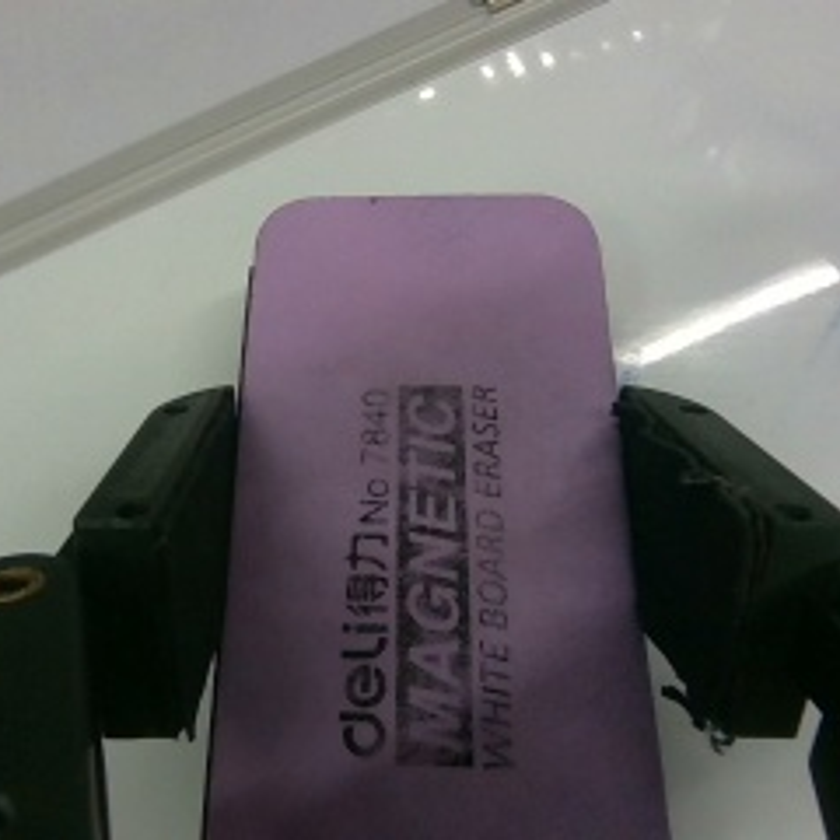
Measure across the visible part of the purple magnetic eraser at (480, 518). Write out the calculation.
Real span: about 4.4 cm
Opposite edges: (236, 518), (624, 518)
Span in pixels = 624 - 236 = 388 px
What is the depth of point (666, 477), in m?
0.079
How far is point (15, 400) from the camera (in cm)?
15.3
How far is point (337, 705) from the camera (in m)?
0.078
